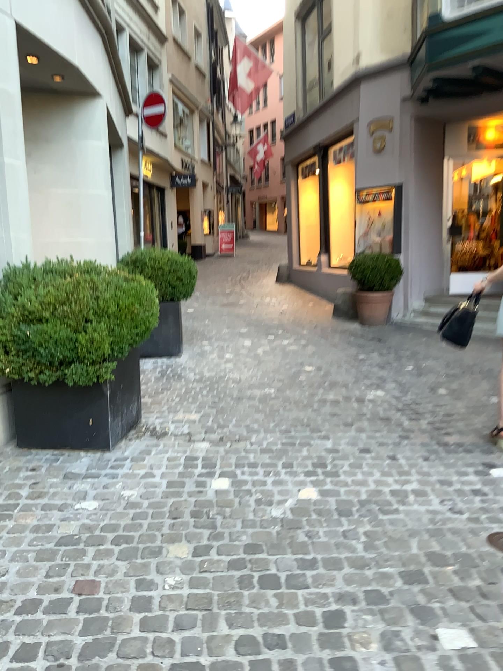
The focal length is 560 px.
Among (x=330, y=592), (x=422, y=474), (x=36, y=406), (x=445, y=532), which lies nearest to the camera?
(x=330, y=592)

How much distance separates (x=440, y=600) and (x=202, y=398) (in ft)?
8.93

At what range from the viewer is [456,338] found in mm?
3402

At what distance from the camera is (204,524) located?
8.22ft

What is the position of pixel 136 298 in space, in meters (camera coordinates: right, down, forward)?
(-0.69, -0.18, 3.35)

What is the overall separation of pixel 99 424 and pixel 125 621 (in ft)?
5.24

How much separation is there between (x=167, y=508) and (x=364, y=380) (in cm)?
274

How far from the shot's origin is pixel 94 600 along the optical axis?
6.51ft

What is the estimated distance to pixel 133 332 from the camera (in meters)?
3.31

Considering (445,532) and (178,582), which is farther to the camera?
(445,532)

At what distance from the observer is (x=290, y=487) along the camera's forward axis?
287 cm

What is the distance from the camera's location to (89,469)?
309 centimetres

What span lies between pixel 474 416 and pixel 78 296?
286 cm

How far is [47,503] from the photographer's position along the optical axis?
8.82 ft

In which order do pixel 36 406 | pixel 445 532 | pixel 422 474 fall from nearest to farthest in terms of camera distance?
pixel 445 532 < pixel 422 474 < pixel 36 406

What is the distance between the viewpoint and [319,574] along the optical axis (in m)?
2.15

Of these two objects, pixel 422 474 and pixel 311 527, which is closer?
pixel 311 527

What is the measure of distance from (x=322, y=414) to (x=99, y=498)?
1.84 metres

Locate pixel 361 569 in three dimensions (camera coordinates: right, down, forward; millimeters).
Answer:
(435, 941, 2174)

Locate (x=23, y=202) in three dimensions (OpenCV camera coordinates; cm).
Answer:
(-150, -84, 368)

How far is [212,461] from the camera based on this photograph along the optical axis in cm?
321

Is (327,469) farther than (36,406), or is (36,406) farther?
(36,406)

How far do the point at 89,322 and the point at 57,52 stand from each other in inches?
98.2
